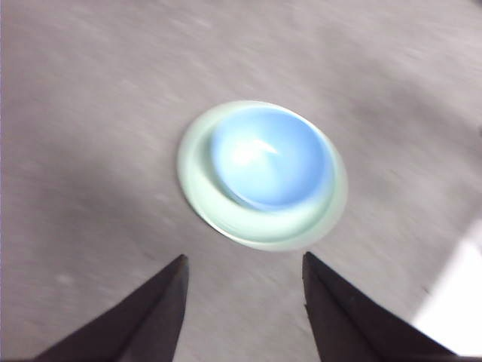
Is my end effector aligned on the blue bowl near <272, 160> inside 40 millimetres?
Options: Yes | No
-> No
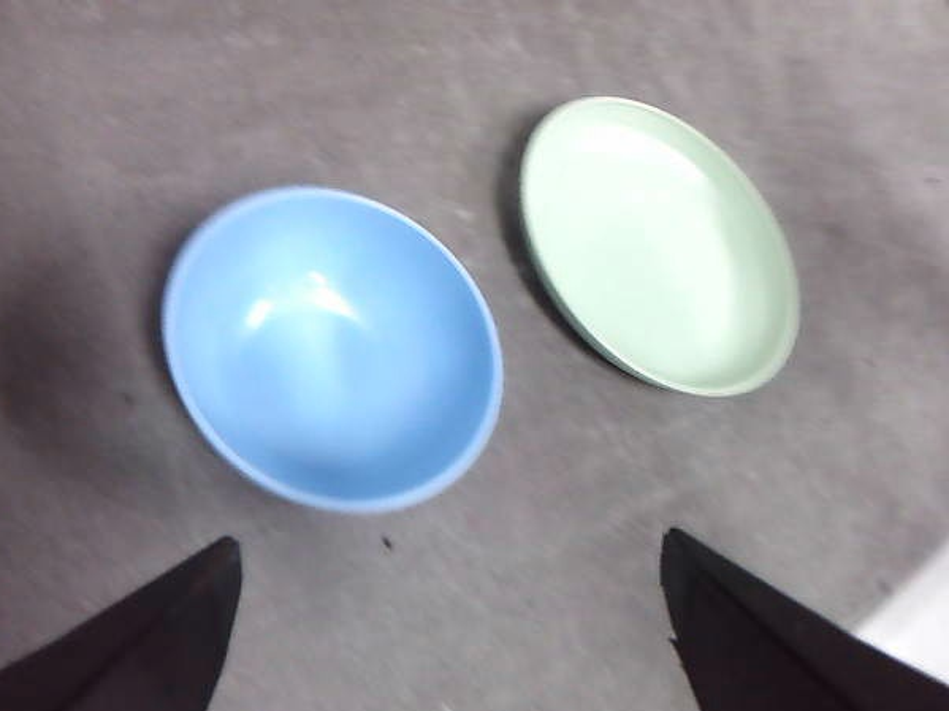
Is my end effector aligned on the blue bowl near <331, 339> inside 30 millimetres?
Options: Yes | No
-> No
